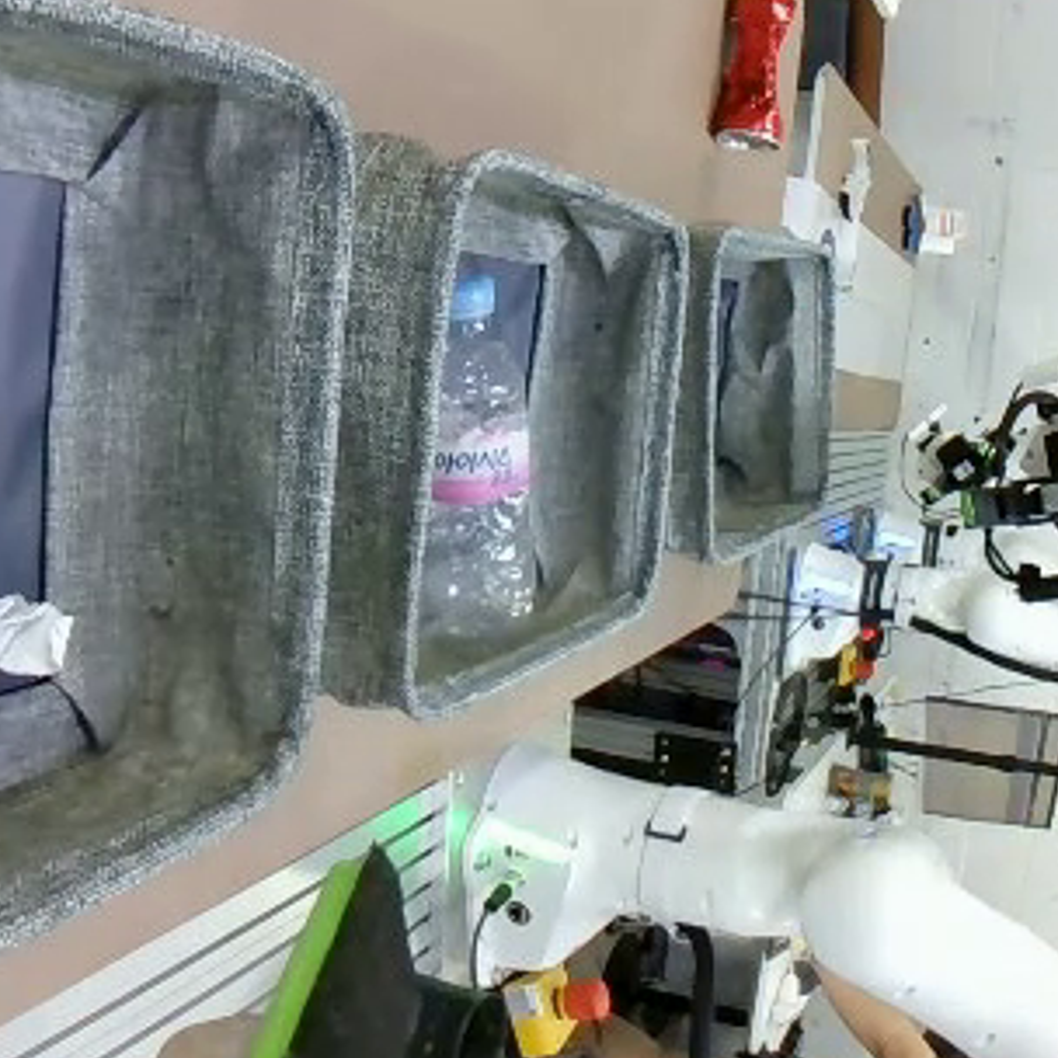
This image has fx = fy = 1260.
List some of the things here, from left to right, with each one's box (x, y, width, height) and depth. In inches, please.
gray fabric storage basket: [324, 132, 362, 585], 27.5 in
clear plastic water bottle: [421, 275, 115, 365], 23.1 in
gray fabric storage basket: [672, 226, 163, 334], 39.9 in

